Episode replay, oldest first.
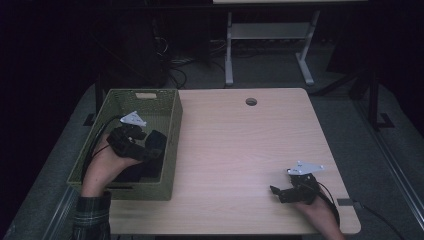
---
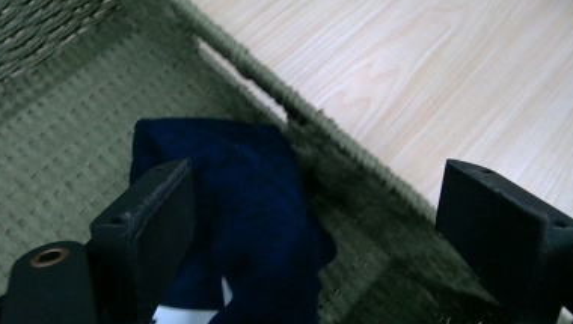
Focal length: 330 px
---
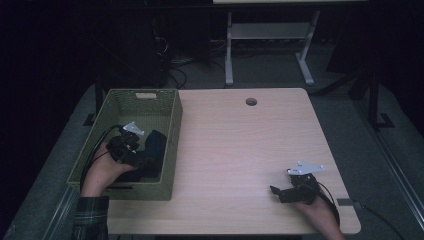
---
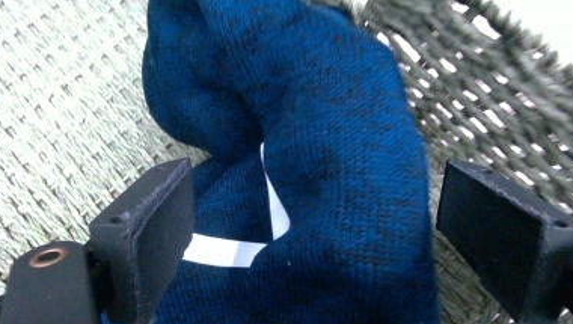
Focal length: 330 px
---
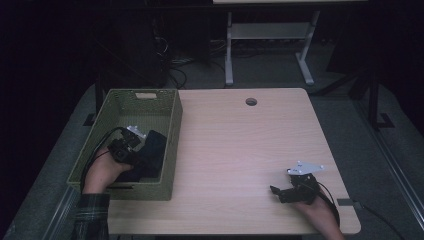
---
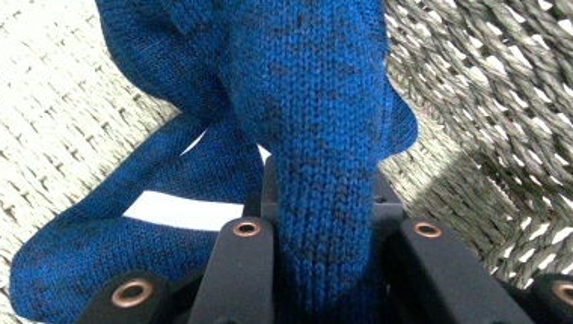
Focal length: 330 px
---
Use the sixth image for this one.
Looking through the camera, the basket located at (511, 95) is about 12cm away.
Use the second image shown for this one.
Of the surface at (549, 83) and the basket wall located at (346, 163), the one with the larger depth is the surface at (549, 83).
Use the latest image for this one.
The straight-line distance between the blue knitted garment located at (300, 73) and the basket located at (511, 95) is 9cm.
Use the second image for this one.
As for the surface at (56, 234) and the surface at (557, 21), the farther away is the surface at (557, 21).
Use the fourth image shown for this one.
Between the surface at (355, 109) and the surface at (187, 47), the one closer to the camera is the surface at (355, 109).
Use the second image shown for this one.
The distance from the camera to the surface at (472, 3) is 31cm.
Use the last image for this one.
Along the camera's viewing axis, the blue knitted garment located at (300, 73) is 7cm out.
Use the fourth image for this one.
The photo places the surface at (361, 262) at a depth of 9cm.
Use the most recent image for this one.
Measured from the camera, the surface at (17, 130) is 17cm away.
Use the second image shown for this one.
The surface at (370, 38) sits 30cm from the camera.
